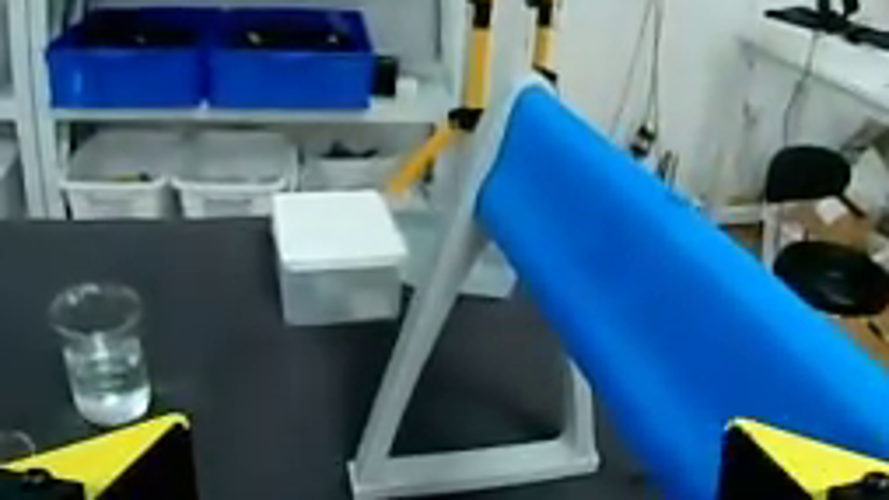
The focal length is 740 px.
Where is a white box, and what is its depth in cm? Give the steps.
Position in the image: (344, 253)
Opposite edges: (278, 258), (404, 258)
Span in the image = 404 - 278 = 126 px
Physical span ≈ 10.3 cm
Depth = focal length * physical span / span in the image = 740 * 10.3 / 126 = 60.5 cm
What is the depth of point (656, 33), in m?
2.607
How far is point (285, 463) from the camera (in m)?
0.452
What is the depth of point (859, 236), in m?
2.074
